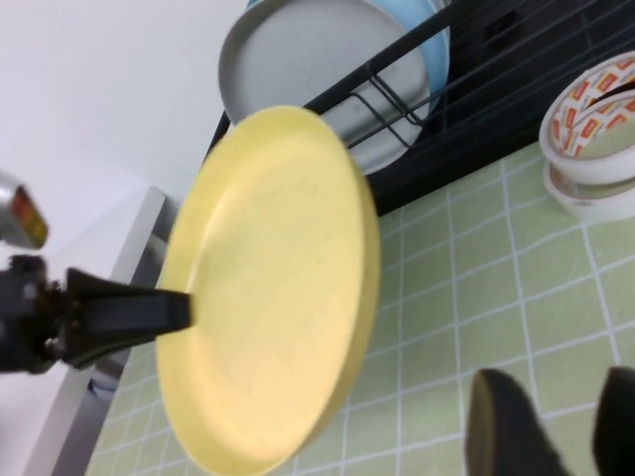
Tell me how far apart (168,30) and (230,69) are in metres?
0.292

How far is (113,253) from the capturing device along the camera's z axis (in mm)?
945

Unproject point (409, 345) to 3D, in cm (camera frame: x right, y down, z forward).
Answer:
(6.9, 6.9, 43.8)

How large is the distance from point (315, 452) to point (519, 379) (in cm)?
16.5

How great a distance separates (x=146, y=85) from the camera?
0.827 metres

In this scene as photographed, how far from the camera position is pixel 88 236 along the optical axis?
1081mm

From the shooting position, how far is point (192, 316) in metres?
0.420

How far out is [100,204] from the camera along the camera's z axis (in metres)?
1.035

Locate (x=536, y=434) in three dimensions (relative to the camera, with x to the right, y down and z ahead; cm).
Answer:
(3.3, 2.7, 8.9)

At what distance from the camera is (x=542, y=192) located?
1.406ft

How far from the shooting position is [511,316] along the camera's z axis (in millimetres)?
389

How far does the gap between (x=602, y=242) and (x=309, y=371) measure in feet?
0.662

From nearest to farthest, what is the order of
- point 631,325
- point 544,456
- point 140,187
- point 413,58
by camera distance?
point 544,456 < point 631,325 < point 413,58 < point 140,187

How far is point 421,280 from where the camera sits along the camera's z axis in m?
0.466

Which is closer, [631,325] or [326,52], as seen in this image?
[631,325]

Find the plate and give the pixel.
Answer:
(269, 288)

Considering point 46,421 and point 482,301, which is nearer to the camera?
point 482,301

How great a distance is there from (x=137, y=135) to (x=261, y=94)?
42.0cm
